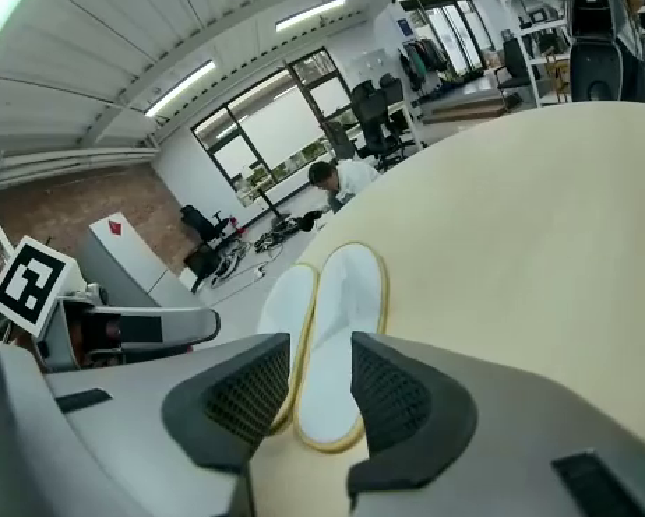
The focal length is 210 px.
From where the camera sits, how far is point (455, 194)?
0.323 meters

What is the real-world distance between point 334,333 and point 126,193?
407.5 cm

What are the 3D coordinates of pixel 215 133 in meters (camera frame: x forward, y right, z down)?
(3.775, -2.319, -2.646)

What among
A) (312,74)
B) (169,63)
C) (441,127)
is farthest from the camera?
(312,74)

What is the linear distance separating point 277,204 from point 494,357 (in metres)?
4.755

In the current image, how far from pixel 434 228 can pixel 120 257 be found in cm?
237.8

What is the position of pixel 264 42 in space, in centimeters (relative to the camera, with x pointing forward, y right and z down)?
(254.3, -102.1, -379.0)

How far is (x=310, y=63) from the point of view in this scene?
343.7cm

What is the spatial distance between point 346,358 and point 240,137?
4950 millimetres

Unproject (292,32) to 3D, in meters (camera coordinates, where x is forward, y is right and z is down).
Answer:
(2.660, -0.543, -4.220)

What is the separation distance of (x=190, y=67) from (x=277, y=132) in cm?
222.8

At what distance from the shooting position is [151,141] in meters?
3.150

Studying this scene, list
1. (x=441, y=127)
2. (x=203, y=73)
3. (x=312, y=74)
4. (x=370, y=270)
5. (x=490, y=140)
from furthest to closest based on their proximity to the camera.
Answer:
(x=312, y=74) → (x=441, y=127) → (x=203, y=73) → (x=490, y=140) → (x=370, y=270)

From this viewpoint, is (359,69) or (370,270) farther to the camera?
(359,69)

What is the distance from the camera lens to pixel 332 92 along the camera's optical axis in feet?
12.708

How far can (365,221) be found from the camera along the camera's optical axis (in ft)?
1.401

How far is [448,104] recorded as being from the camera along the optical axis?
3.047m

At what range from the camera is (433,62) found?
327.7cm

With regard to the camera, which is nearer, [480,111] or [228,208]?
[480,111]

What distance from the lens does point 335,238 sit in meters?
0.443

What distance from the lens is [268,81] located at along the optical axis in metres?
3.524

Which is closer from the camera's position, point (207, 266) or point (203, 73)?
point (203, 73)

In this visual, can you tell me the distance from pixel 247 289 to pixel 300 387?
7.124ft
